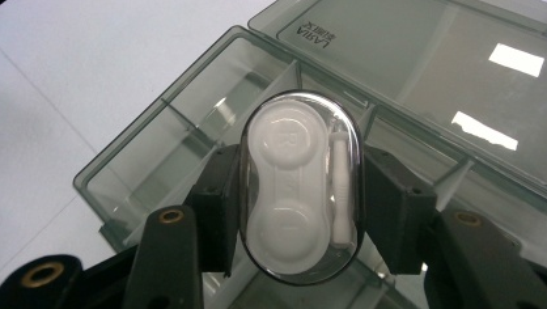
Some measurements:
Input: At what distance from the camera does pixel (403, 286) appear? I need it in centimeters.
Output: 14.2 centimeters.
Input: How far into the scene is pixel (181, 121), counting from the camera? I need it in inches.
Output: 7.9 inches.
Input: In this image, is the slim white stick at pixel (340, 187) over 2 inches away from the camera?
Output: Yes.
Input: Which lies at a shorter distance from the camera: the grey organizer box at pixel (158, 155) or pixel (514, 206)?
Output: Pixel (514, 206).
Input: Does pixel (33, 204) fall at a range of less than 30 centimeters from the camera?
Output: Yes.
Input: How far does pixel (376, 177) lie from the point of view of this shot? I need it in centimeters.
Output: 8.2 centimeters.
